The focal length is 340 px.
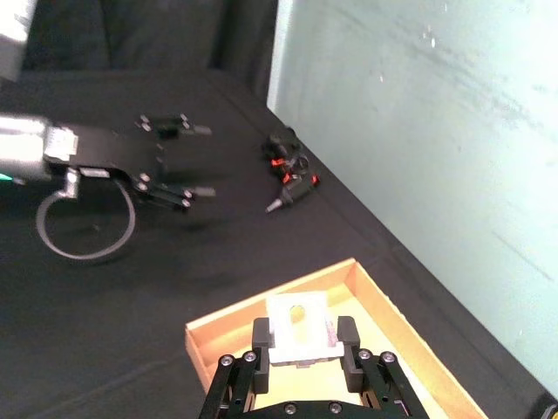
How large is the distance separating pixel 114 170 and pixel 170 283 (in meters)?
0.130

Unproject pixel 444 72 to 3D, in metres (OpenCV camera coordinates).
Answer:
(0.319, -0.264, 0.655)

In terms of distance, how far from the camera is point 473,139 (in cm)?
63.5

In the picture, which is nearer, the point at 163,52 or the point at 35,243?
the point at 35,243

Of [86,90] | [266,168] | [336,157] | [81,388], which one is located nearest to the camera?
[81,388]

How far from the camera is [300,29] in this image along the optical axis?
0.966m

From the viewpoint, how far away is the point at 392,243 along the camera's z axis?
1.594 ft

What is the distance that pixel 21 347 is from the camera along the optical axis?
0.290m

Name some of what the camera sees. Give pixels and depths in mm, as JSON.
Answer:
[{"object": "box", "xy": [219, 330], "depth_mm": 325}]

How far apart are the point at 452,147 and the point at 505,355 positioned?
0.413m

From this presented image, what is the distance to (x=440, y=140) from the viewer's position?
2.265ft

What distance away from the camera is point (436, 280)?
0.451m

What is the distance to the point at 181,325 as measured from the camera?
0.336 m

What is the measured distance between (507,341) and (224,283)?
61.3 cm

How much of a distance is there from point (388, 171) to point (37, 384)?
2.454 ft

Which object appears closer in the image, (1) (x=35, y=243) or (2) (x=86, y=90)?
(1) (x=35, y=243)

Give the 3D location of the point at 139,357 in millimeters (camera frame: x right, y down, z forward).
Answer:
(-124, 132, 306)

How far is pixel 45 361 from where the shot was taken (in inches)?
11.29
